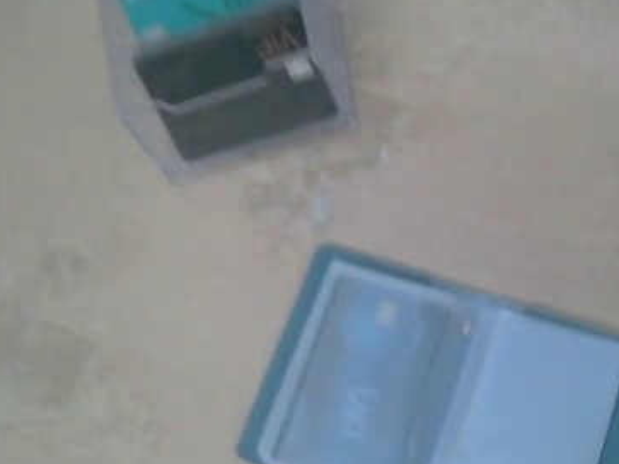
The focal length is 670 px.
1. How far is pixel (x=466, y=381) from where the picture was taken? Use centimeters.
27.0 cm
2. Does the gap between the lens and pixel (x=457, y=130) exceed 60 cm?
no
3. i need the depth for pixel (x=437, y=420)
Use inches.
10.6 in
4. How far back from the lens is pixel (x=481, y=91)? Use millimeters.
317 mm
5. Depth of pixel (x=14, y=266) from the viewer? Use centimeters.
39.7 cm
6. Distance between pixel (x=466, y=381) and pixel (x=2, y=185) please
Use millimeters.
301 mm
